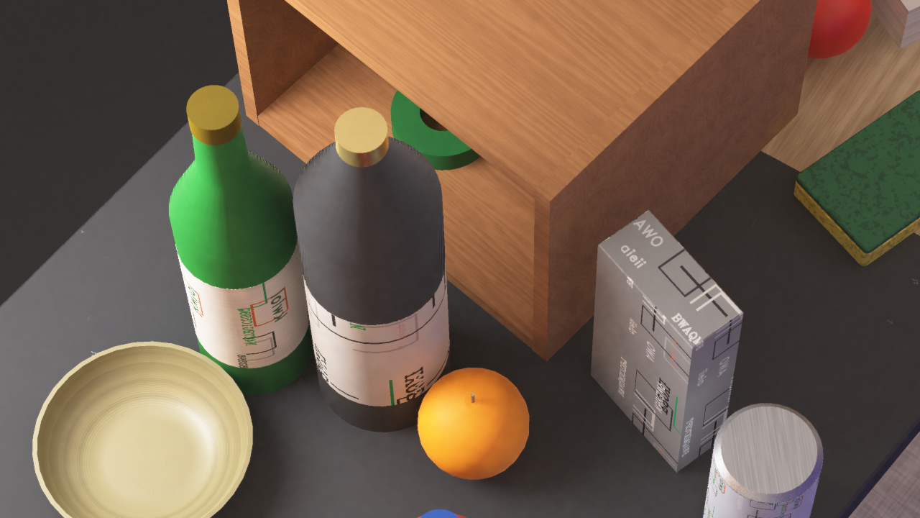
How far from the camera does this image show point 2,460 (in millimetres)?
1786

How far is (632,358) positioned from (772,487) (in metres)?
0.135

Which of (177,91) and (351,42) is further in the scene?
(177,91)

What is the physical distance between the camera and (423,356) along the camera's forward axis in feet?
5.630

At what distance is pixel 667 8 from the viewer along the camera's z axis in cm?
168.6

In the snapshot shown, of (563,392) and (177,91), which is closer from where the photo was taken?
(563,392)

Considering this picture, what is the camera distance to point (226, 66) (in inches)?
94.23

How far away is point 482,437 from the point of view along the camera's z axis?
172.2cm

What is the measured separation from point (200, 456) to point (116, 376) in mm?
77

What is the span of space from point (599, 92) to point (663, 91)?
0.127 feet

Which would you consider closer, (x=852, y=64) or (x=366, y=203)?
(x=366, y=203)

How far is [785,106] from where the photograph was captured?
1865mm

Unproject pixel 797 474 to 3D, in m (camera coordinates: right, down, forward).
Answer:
(0.202, 0.129, 1.638)

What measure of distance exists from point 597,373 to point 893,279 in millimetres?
215

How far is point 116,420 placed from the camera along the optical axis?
1.794m

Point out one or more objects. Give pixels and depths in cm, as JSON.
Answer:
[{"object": "bowl", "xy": [143, 435], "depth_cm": 178.8}, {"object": "box", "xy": [663, 339], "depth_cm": 164.7}]

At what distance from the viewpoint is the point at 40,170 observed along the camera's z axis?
2.230 m

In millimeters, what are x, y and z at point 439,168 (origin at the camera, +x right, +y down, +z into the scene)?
(-14, -62, 1867)
